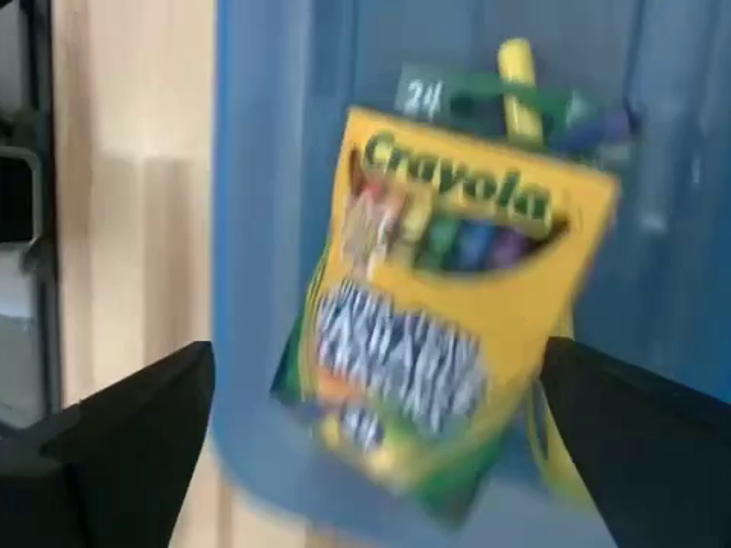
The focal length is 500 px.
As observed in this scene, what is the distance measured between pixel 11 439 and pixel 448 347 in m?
0.093

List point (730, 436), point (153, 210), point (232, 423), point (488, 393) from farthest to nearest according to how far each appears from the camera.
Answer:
point (153, 210), point (232, 423), point (488, 393), point (730, 436)

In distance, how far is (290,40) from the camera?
6.94 inches

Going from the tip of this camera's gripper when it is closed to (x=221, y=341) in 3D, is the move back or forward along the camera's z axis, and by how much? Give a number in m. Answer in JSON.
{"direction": "forward", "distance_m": 0.055}

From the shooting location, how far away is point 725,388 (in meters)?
0.140

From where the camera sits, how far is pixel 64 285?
0.776 feet

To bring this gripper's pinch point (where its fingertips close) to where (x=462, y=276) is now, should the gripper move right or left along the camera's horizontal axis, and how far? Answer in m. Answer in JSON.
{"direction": "right", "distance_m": 0.020}

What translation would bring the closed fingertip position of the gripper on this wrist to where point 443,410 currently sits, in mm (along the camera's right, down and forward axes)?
(17, 16, 17)

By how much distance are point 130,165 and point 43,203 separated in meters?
0.048

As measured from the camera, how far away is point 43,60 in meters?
0.220

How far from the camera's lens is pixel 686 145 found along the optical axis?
137 millimetres

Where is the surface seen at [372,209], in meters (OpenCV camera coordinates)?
(0.002, -0.017, 0.130)

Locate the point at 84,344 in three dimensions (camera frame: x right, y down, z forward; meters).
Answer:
(-0.142, 0.036, 0.237)

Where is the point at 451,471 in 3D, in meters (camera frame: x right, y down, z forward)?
(0.022, 0.051, 0.129)

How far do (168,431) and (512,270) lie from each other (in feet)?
0.269

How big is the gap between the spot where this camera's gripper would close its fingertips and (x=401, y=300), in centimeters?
2.3

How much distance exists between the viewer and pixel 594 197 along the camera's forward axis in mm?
111

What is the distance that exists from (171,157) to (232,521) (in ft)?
0.534

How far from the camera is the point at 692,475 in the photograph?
0.070m

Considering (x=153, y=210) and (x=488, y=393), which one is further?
(x=153, y=210)

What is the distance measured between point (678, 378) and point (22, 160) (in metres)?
0.260

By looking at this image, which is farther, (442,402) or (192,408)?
(442,402)

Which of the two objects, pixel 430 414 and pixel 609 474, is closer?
pixel 609 474

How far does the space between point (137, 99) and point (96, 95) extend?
2.6 cm

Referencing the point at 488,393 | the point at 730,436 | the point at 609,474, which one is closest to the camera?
the point at 730,436

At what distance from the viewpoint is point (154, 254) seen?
8.37 inches

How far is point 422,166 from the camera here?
124mm
